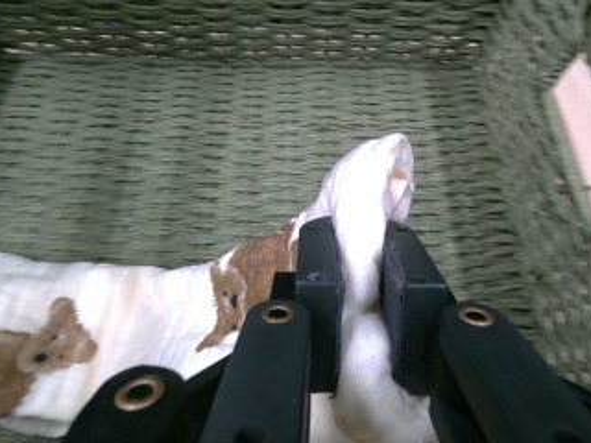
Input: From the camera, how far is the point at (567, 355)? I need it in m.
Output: Maybe 0.185 m.
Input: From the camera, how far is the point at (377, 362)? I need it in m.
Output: Maybe 0.079 m.
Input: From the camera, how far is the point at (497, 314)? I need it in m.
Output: Maybe 0.067 m.
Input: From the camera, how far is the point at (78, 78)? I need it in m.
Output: Maybe 0.291 m.
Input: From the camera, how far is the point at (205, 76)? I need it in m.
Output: Maybe 0.295 m.
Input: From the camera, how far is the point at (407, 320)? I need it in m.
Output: Maybe 0.073 m.
